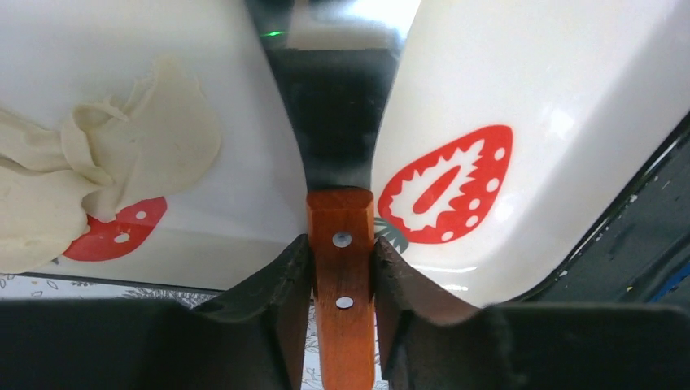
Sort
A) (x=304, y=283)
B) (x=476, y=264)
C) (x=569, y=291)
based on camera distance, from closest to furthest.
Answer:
(x=304, y=283), (x=476, y=264), (x=569, y=291)

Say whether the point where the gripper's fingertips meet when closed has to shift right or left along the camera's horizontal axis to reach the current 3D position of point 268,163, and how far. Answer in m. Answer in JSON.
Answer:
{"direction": "left", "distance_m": 0.026}

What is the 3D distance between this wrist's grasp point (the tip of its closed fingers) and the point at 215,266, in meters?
0.057

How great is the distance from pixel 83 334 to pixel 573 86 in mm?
136

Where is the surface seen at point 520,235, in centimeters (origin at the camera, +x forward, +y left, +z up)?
(15.0, -7.5, -1.6)

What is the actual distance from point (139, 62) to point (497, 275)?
6.34 inches

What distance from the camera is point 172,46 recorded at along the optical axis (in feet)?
0.331

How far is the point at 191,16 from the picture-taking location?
9.6 cm

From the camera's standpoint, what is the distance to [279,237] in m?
0.148

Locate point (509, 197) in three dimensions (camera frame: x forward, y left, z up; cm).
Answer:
(14.0, -6.5, 0.0)

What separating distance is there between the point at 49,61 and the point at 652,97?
0.619 feet

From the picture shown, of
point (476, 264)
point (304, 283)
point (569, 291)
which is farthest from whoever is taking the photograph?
point (569, 291)

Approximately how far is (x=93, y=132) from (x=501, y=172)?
0.469 ft

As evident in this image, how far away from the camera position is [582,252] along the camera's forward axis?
0.545 feet

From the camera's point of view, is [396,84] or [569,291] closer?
[396,84]

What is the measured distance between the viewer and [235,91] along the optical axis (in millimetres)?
109

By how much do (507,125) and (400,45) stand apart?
1.92 inches

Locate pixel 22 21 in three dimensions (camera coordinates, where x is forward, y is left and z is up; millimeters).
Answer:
(95, 89, 49)

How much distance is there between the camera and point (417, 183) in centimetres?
13.4

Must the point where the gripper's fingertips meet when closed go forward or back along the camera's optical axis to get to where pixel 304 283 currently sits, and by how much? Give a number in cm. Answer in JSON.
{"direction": "back", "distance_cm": 4.0}

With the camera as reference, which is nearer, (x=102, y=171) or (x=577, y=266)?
(x=102, y=171)

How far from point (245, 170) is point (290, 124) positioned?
0.028 metres

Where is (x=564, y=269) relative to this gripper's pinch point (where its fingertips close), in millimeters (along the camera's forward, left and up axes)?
(24, -111, -17)

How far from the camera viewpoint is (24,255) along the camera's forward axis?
13.1 cm

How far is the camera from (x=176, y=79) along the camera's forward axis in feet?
0.349

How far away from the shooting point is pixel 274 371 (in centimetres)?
6.6

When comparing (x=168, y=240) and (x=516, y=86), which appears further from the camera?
(x=168, y=240)
